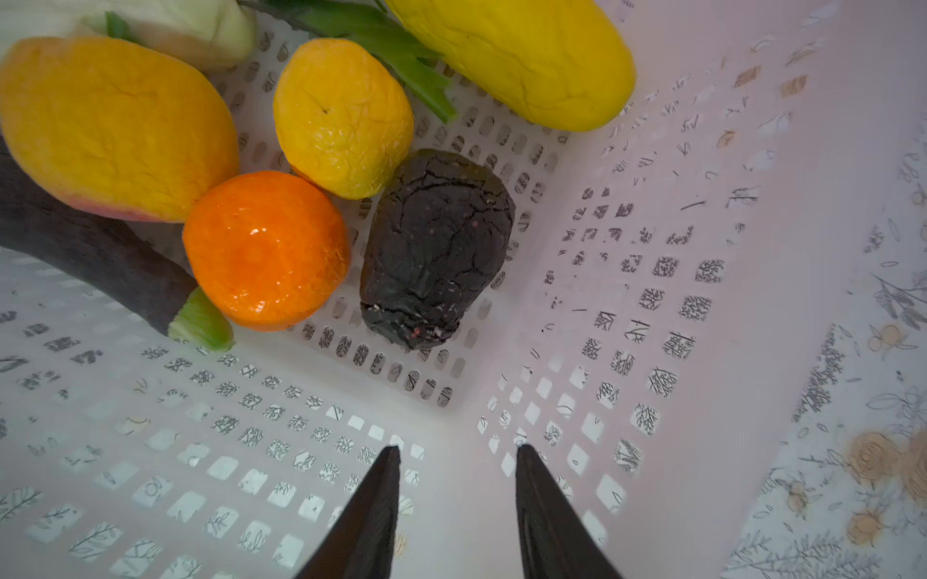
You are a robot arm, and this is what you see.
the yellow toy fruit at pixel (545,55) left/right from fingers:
Right: 0.034 m.
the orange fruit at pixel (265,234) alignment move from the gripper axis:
Left: 0.069 m and up: 0.048 m.
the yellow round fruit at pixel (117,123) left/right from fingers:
Left: 0.114 m.
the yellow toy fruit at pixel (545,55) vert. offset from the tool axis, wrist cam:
Up: 0.103 m.
